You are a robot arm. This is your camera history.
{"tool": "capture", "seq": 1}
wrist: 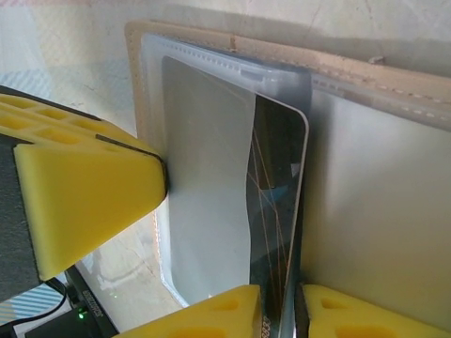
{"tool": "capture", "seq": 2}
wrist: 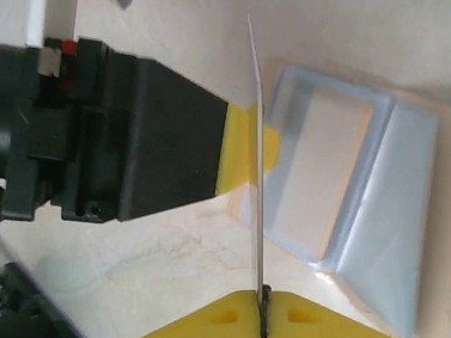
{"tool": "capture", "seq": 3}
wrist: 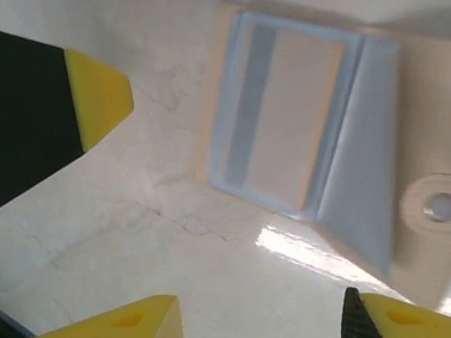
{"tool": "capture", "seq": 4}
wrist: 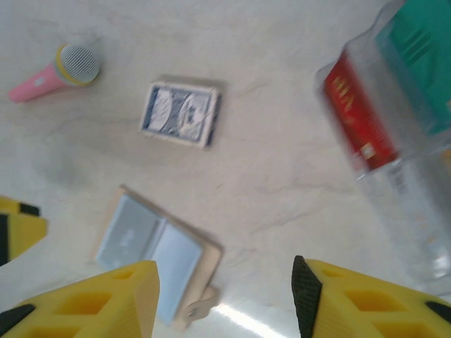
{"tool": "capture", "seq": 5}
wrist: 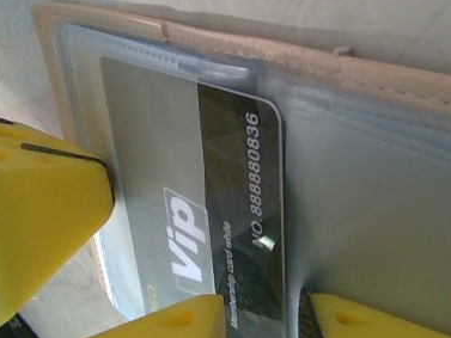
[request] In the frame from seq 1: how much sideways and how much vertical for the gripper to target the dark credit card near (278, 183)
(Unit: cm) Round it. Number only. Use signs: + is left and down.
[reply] +0, -3
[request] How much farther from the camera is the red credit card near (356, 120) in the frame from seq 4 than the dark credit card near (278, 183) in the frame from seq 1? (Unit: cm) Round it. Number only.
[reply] 14
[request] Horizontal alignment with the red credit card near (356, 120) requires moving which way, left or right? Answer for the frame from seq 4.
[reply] right
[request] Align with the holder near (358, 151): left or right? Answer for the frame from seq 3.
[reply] right
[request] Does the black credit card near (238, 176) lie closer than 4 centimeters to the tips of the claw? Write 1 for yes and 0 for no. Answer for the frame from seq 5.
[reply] 1
